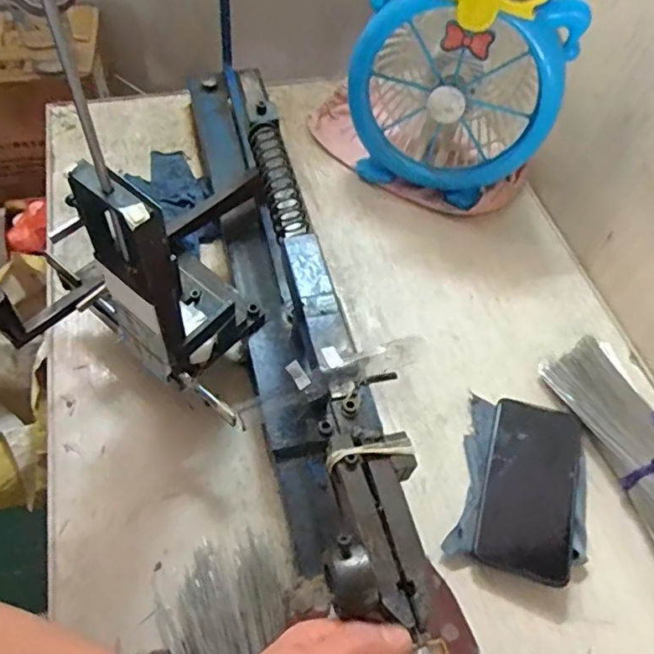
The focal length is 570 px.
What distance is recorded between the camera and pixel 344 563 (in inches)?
12.87

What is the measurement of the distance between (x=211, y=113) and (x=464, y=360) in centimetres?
45.5

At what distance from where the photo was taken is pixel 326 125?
793mm

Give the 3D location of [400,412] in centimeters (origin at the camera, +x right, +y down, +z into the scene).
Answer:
(7.2, 8.5, 56.9)

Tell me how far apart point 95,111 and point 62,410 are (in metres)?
0.462

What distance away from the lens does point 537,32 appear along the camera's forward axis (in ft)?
1.888

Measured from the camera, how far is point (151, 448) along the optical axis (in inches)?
20.69

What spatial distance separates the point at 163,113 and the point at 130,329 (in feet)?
1.477

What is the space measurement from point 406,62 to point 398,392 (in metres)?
0.423

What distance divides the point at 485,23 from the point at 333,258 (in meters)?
0.280

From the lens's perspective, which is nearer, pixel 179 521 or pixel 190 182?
pixel 179 521

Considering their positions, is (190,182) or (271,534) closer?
(271,534)

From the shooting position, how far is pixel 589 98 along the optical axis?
2.130ft

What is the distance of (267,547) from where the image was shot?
48.1 cm

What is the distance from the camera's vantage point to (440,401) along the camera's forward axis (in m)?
0.582

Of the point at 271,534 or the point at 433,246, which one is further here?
the point at 433,246

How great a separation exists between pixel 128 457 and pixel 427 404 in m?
0.293

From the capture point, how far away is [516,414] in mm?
561

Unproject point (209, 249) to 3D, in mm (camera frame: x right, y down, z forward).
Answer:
(-140, -92, 666)

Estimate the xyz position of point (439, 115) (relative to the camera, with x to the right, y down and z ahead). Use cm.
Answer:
(12.3, -23.3, 63.3)

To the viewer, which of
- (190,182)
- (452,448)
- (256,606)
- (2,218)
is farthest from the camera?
(2,218)

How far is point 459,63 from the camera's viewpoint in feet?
2.021

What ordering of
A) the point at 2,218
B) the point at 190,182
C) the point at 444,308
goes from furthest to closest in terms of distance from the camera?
1. the point at 2,218
2. the point at 190,182
3. the point at 444,308
